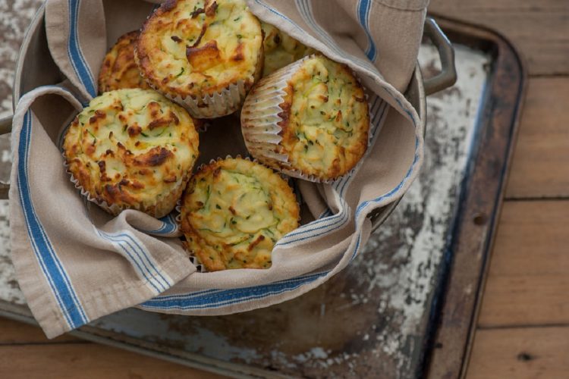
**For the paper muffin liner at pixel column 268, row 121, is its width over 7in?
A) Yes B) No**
B

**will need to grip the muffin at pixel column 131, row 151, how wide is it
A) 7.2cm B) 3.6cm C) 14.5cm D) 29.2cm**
A

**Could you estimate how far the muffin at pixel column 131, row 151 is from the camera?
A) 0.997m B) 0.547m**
B

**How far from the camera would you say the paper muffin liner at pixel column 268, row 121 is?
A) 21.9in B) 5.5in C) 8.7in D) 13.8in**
A

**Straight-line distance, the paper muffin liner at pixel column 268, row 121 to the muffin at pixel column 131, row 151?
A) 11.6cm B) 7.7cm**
B

